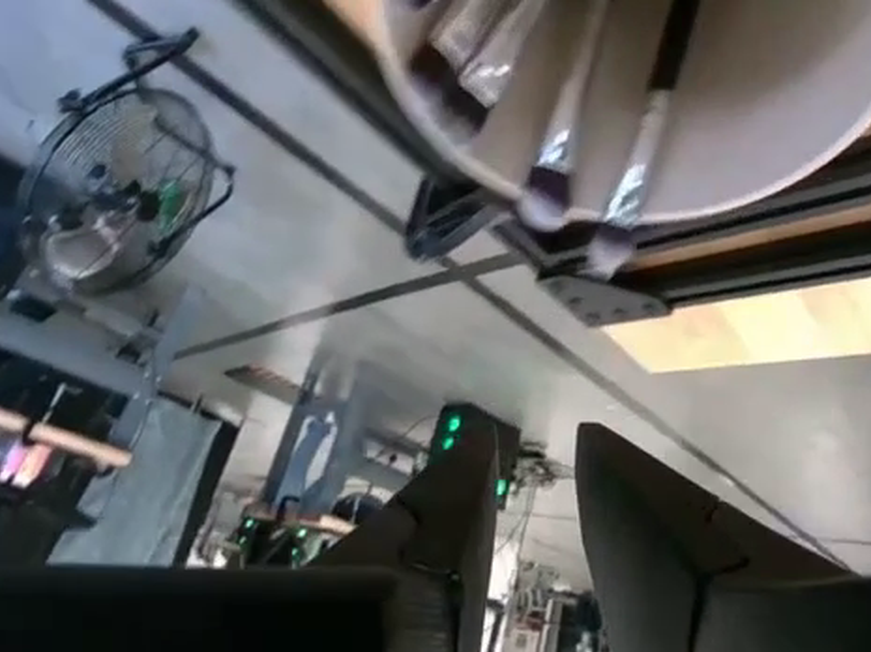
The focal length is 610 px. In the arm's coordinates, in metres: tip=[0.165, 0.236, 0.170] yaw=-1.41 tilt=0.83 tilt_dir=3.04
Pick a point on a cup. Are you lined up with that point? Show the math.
Cup: pixel (811, 113)
Spot straight below the gripper: (597, 197)
Offset right in the picture ≈ 0.034 m
Offset up in the picture ≈ 0.027 m
Picture right, in the arm's axes = (cos(yaw), sin(yaw)) = (cos(-1.41), sin(-1.41)) = (0.160, -0.987)
Picture up, in the arm's axes = (-sin(yaw), cos(yaw)) = (0.987, 0.160)
Move = offset right × picture right + offset up × picture up = 0.034 × (0.160, -0.987) + 0.027 × (0.987, 0.160) = (0.032, -0.029) m
Goal = tip + move = (0.165, 0.236) + (0.032, -0.029) = (0.197, 0.207) m
Length of the move = √(0.032² + (-0.029)²) = 0.043 m
Lined up (within 0.02 m)? 0.043 ≥ 0.02, so no
